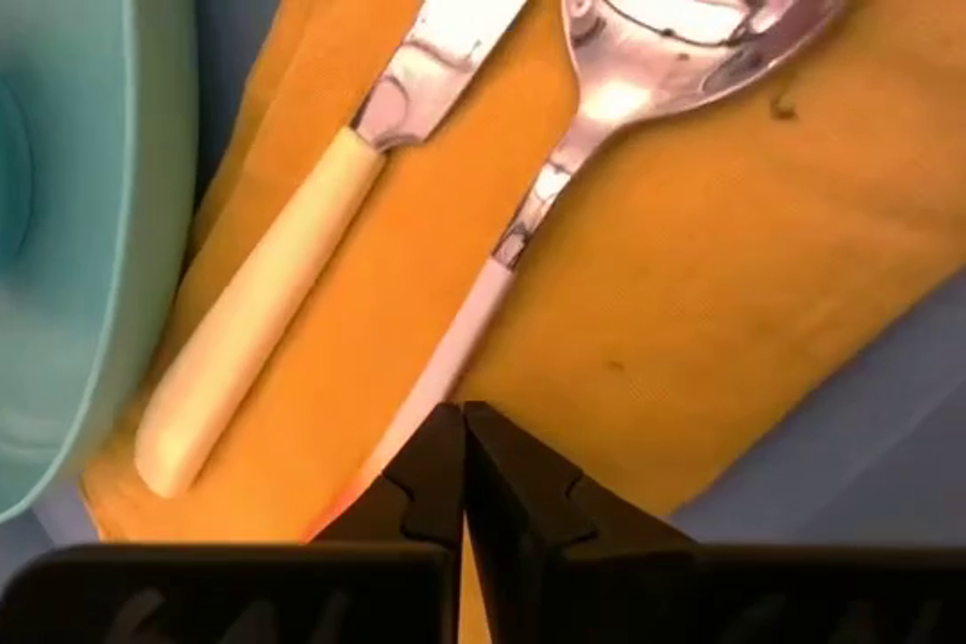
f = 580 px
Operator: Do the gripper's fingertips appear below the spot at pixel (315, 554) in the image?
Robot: No
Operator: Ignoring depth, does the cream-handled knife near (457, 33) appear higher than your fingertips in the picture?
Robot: Yes
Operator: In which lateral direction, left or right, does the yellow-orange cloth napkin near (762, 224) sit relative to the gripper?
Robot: Right
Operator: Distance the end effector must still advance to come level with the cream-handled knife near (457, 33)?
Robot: About 2.3 centimetres
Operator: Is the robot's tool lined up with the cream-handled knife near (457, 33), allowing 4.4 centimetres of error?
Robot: No
